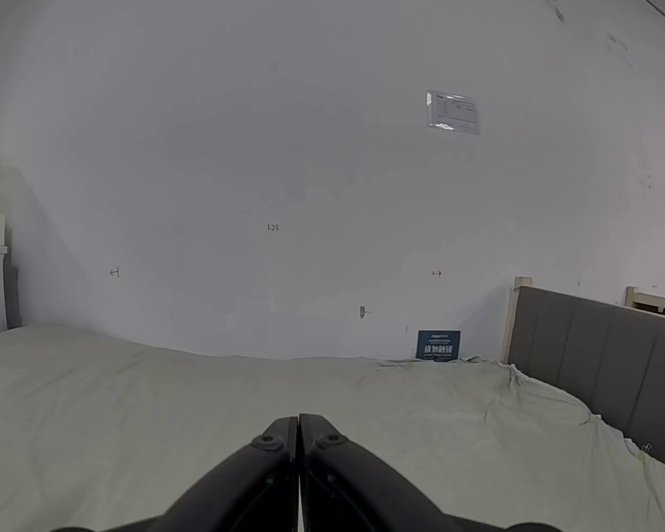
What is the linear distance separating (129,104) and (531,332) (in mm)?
1730

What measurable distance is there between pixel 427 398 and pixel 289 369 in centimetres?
43.0

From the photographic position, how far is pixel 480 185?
1.164 metres

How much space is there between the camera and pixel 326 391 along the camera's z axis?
2.759 ft

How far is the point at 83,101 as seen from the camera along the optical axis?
1.037 metres

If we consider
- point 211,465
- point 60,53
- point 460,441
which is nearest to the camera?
point 211,465

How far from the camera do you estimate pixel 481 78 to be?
3.735ft

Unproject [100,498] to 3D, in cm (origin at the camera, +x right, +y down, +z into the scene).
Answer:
(-34.1, 34.9, 32.1)

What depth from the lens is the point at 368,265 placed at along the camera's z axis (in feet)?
3.789

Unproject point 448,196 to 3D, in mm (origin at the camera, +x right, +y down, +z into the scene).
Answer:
(434, -260, 1159)

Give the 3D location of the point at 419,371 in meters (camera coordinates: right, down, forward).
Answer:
(0.286, 0.339, 1.007)

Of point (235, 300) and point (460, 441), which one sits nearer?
point (460, 441)

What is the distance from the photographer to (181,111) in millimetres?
1074

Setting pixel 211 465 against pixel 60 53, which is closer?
pixel 211 465

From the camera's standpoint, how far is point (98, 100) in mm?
1043

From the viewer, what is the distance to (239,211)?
3.658 feet

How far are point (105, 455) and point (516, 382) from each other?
1.054 meters

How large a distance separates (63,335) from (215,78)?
3.818 ft

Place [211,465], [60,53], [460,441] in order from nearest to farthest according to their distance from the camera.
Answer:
1. [211,465]
2. [460,441]
3. [60,53]

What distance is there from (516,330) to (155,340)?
135.4 cm

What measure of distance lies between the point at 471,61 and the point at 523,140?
0.393m

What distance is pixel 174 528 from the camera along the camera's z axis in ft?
0.147
